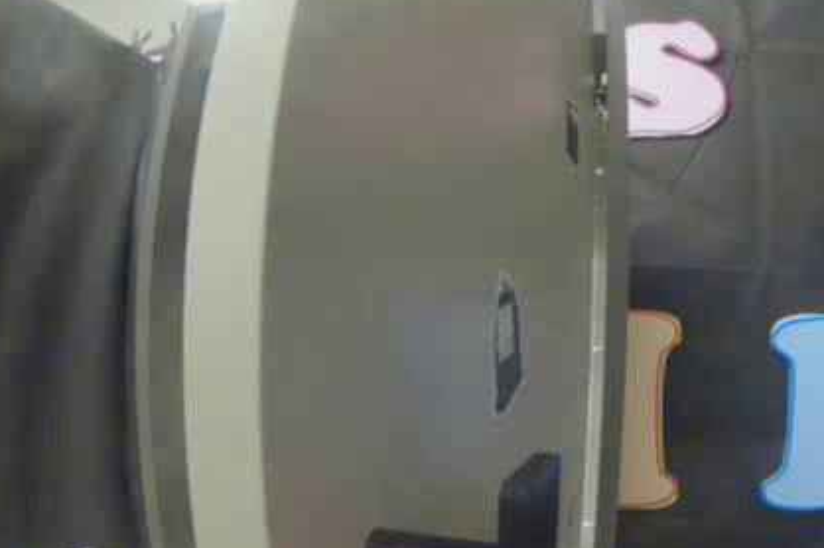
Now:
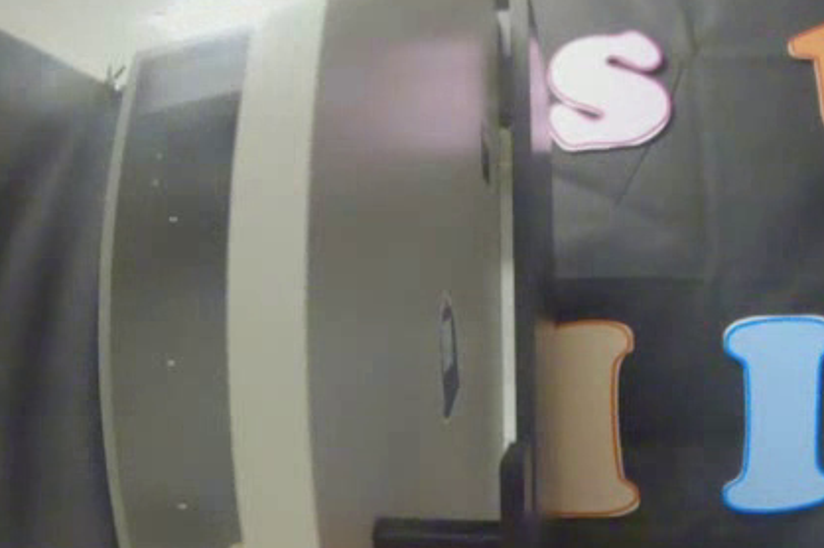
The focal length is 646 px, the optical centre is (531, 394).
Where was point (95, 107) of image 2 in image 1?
[120, 71]
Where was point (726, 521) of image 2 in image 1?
[762, 517]
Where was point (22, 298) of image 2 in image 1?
[37, 268]
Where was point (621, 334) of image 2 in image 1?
[669, 325]
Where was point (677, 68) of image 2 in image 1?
[733, 60]
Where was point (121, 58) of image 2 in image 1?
[148, 23]
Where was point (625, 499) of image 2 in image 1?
[664, 492]
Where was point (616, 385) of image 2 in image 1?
[661, 377]
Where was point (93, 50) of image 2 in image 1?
[120, 15]
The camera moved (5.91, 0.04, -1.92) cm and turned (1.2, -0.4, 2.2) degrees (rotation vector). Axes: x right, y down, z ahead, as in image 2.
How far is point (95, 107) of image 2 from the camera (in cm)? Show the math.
Same point in image 1: (120, 71)
Lens distortion: too large to triangulate
Depth: about 93.6 cm
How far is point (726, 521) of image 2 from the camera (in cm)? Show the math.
Same point in image 1: (762, 517)
Lens distortion: too large to triangulate
Depth: about 82.8 cm
